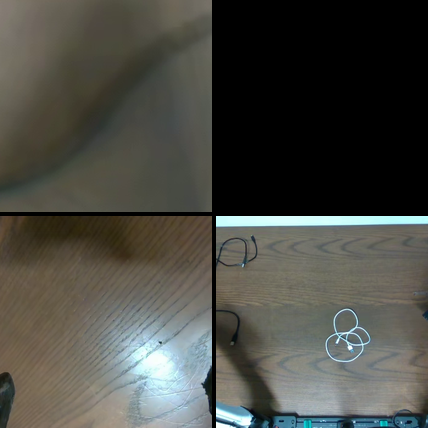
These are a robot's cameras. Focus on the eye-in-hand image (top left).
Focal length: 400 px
Measured from the camera, point (26, 21) is 19.8 centimetres away.
In the depth comparison of point (55, 140) and point (201, 113), the closer one is point (55, 140).
In this image, the depth of point (127, 12) is roughly 22.5 centimetres.
The direct distance between point (210, 9) and point (55, 140) works out to 13.3 centimetres.
The estimated depth of point (57, 139) from the camera is 20.1 centimetres.
From where the picture was taken, point (159, 63) is about 23.3 centimetres away.
Looking through the camera, point (210, 9) is about 25.5 centimetres away.
